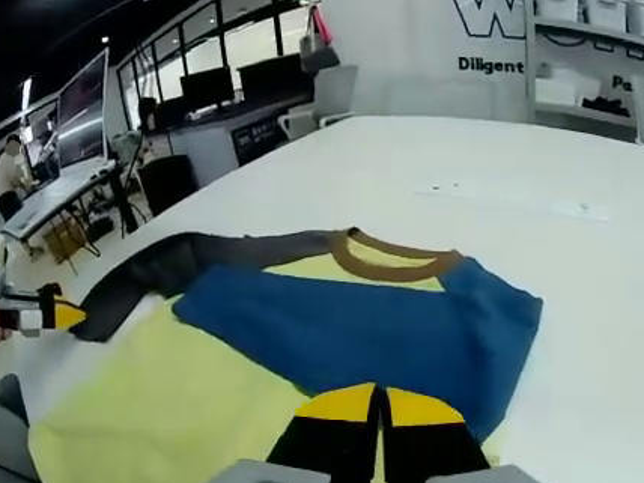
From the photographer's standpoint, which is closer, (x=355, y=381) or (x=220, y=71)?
(x=355, y=381)

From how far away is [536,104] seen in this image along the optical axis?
1.44 meters

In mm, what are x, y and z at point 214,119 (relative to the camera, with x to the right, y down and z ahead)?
(-825, -891, 2152)

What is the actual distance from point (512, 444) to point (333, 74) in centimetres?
237.0

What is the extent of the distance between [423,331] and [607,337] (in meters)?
0.16

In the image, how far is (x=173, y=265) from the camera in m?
0.35

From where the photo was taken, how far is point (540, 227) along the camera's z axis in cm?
31.5

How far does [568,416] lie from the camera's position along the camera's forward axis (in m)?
0.13

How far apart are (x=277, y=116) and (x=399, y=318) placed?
233.8 cm

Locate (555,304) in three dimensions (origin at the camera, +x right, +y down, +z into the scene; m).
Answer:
(0.198, 0.056, 0.215)

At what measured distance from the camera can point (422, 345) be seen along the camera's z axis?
0.696 ft

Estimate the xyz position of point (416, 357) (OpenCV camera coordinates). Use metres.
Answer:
(0.064, 0.081, 0.204)

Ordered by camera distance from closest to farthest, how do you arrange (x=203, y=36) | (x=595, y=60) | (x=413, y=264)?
(x=413, y=264), (x=595, y=60), (x=203, y=36)

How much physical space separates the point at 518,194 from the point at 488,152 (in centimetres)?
21.5

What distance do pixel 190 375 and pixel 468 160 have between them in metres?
0.56

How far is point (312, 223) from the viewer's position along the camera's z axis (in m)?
0.42

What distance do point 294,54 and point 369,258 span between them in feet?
10.89

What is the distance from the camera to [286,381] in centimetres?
21.1

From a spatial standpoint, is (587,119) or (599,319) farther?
(587,119)

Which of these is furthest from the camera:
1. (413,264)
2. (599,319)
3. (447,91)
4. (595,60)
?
(595,60)

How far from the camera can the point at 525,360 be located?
181 mm

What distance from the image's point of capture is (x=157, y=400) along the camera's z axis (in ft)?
0.68
